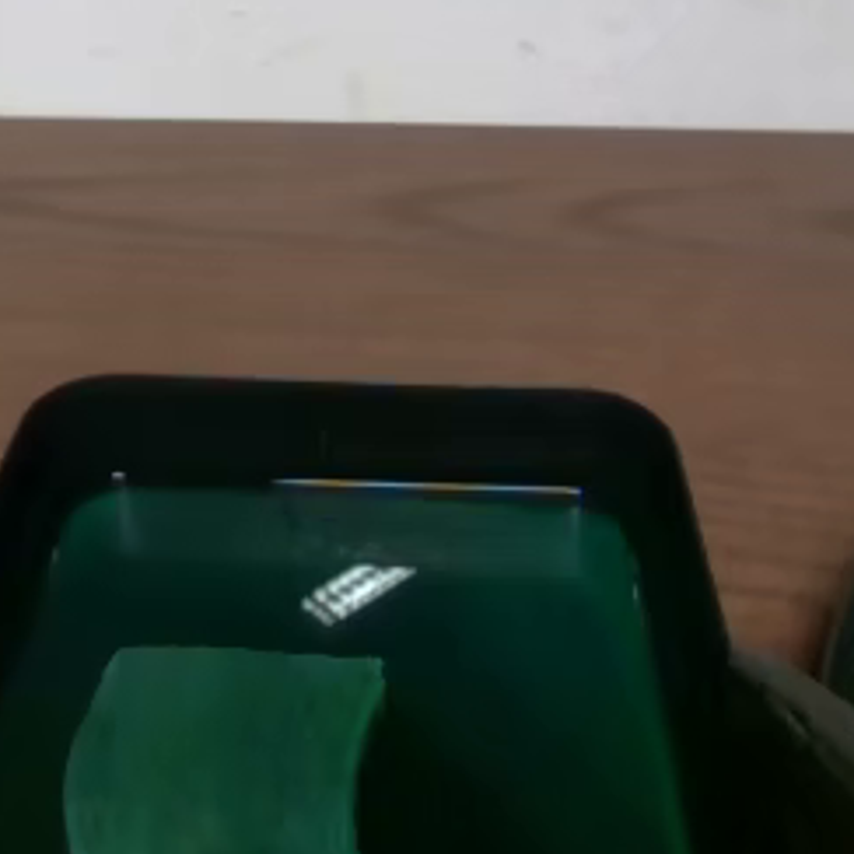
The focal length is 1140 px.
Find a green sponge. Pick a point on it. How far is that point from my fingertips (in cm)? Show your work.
Where the fingertips would meet: pixel (281, 710), depth ≈ 9.5 cm
Green sponge: pixel (225, 729), depth ≈ 27.8 cm
Ahead = object depth − fingertip depth = 27.8 − 9.5 = 18.3 cm
Right of the fingertips ≈ -1.6 cm
Down from the fingertips ≈ 6.9 cm
Total distance = √(ahead² + right² + down²) = √(18.3² + (-1.6)² + 6.9²) = 19.6 cm
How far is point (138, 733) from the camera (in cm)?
27.5
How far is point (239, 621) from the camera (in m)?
0.317
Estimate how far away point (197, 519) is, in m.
0.351
